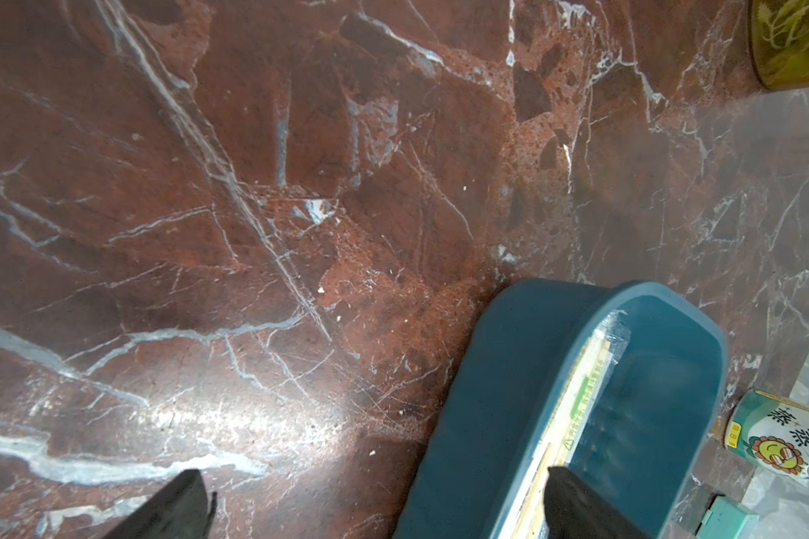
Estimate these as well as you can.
**Question:** I need the approach-axis distance from the fingertips to the teal storage box at (651,417). Report lengths in centimetres.
**Answer:** 10.6 cm.

**Question:** Say whether the arm needs to shift left or right to align with the teal storage box at (651,417).
**Answer:** Right.

